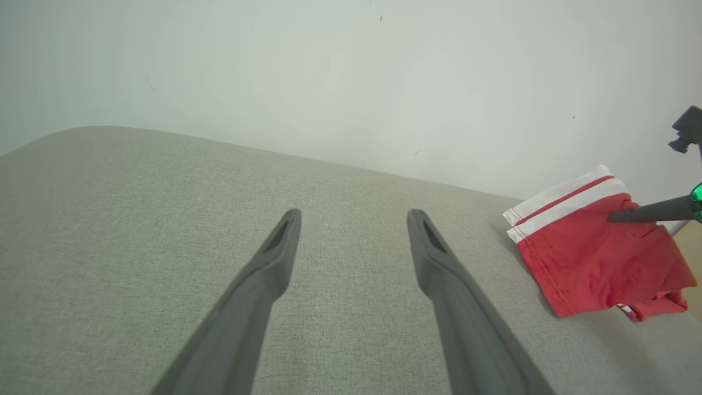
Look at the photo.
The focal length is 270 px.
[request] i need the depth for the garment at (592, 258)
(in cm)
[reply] The camera sees the garment at (592, 258) at a depth of 29.0 cm.
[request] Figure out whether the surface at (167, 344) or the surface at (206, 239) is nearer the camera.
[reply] Of the surface at (206, 239) and the surface at (167, 344), the shallower in depth is the surface at (167, 344).
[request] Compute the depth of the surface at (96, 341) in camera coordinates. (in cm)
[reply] From the lens, the surface at (96, 341) is about 15.7 cm away.
